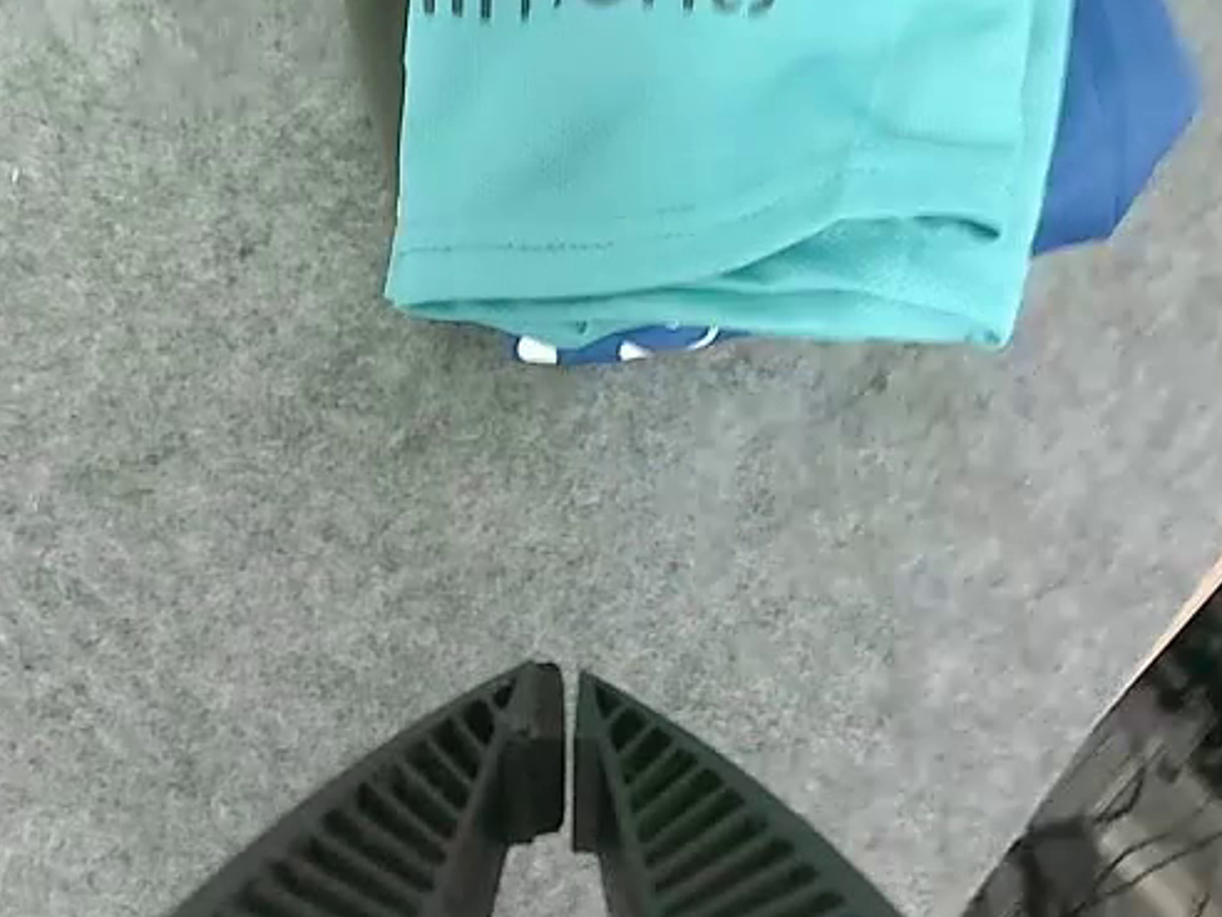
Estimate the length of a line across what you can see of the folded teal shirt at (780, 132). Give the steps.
Real span ≈ 13.3 cm
Opposite edges: (403, 132), (1051, 132)
Span in the image = 1051 − 403 = 648 px
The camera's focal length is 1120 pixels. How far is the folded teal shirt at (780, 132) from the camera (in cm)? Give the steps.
Depth = focal length × real span ÷ span in the image = 1120 × 13.3 ÷ 648 = 23.0 cm
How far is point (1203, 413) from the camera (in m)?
0.305
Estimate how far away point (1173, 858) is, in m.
1.145
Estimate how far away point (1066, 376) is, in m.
0.301
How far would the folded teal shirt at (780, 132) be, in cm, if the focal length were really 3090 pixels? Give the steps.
Depth = focal length × real span ÷ span in the image = 3090 × 13.3 ÷ 648 = 63.4 cm
